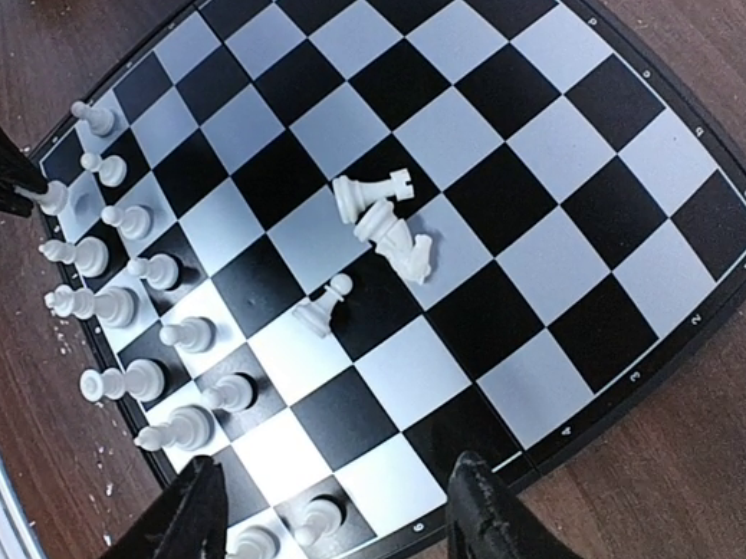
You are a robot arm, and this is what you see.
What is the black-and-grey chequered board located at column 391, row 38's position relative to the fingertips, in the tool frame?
right 26 mm, up 78 mm and forward 151 mm
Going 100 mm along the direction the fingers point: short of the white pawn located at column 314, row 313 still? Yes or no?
no
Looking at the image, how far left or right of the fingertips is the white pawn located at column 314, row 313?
left 6 mm
